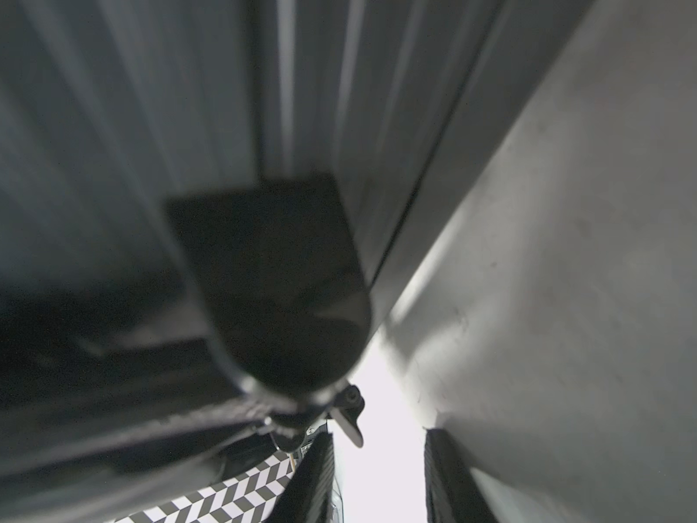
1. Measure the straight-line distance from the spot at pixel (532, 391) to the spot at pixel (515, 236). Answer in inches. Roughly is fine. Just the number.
1
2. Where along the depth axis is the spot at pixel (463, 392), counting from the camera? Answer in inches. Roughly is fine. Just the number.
3
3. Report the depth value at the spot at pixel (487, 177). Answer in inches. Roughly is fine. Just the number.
2
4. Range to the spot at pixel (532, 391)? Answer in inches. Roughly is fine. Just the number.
2
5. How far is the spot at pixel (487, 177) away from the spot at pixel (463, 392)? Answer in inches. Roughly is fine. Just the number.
2
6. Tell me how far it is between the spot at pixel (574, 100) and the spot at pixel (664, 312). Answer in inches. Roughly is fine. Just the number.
1
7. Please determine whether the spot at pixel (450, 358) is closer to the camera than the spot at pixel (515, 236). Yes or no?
No.
